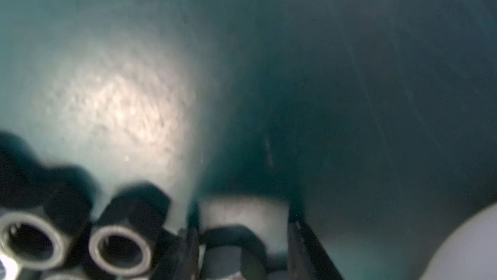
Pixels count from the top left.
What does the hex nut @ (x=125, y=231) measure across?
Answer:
0.8 in.
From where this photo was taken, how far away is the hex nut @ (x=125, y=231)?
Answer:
3.2 in.
